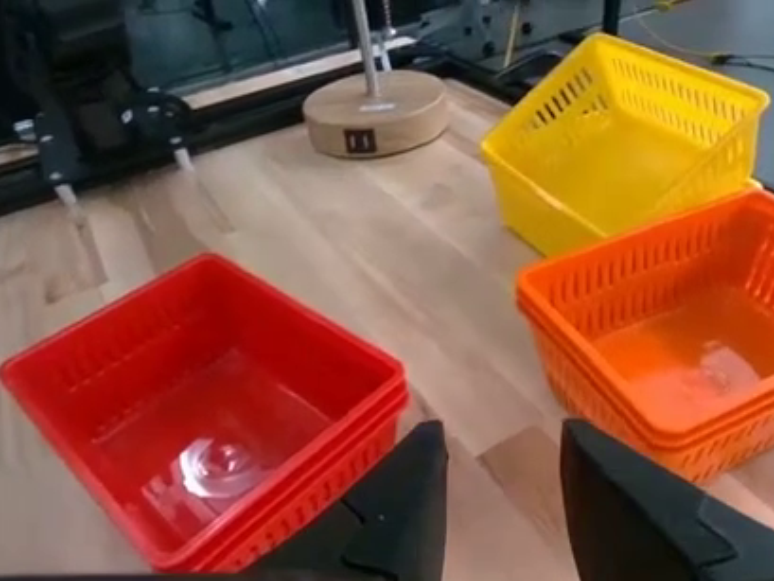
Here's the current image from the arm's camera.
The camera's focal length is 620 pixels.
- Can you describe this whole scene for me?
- Brightly coloured plastic baskets sit on a light wooden tabletop, with the two black fingers of a gripper reaching in from the bottom edge. Toward the back is a round wooden base holding a metal pole, next to a dark frame. Black mechanical equipment stands at the upper left.
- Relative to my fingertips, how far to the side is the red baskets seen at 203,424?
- I'd say 13.8 cm left.
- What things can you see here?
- There are several plastic baskets, a round wooden base with a metal pole, a wooden tabletop, and dark machine parts.
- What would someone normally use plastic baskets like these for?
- Holding and sorting small items.
